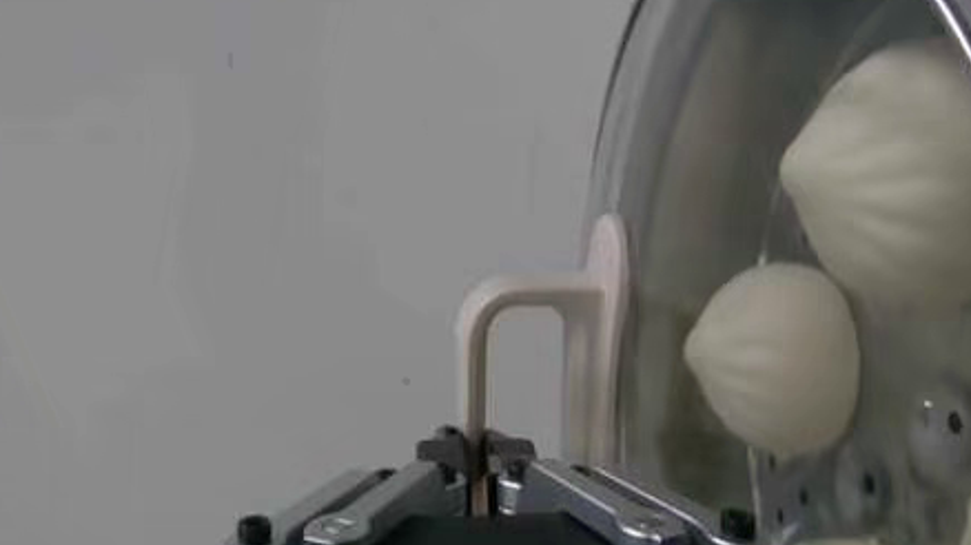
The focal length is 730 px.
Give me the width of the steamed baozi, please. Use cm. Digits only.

6.1

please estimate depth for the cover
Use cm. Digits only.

22.5

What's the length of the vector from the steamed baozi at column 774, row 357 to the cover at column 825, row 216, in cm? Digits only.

6.8

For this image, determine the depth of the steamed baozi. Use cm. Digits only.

27.2

